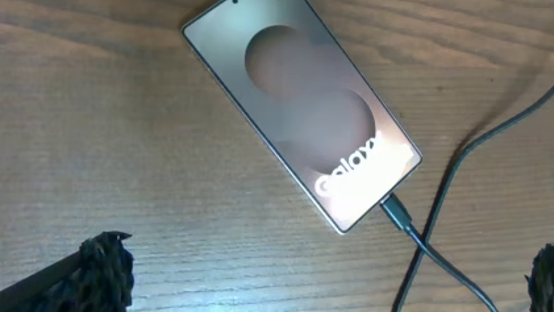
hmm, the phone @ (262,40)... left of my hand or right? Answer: left
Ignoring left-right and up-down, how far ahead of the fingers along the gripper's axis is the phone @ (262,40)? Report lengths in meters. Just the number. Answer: 0.189
